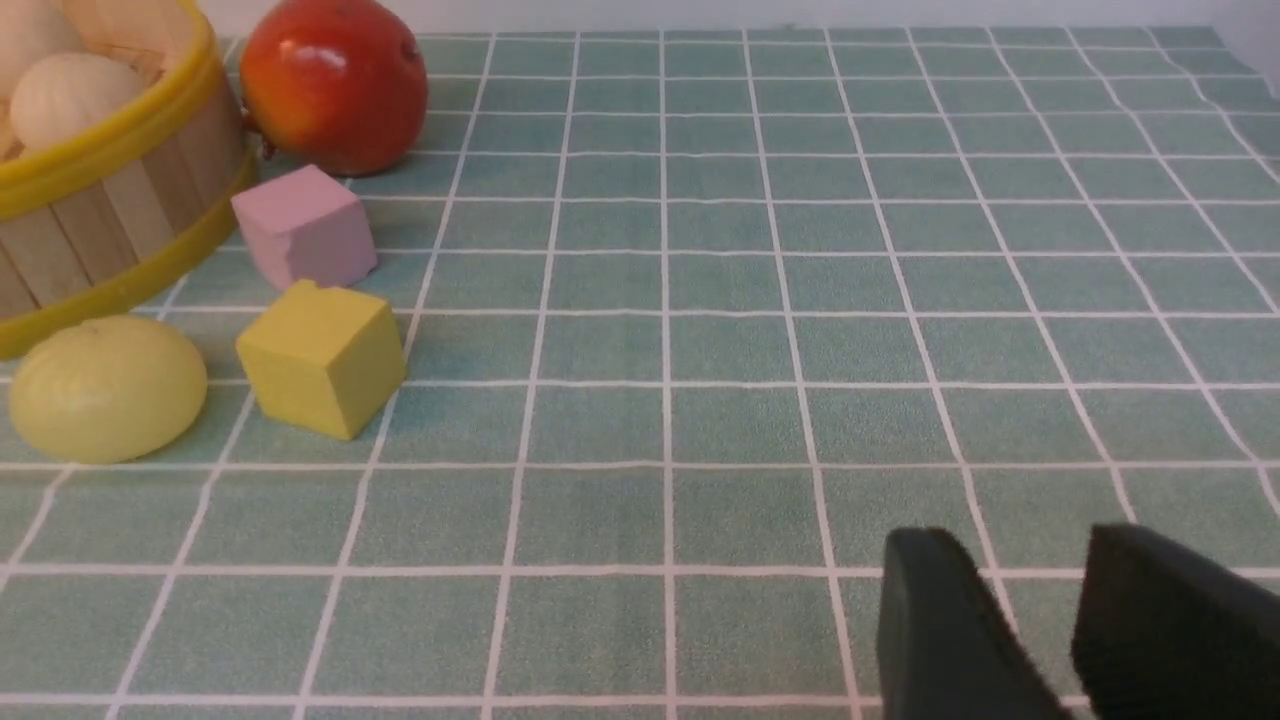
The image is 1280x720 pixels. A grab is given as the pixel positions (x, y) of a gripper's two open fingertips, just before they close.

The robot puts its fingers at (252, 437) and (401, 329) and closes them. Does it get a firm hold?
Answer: Yes

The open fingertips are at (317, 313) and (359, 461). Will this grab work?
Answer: Yes

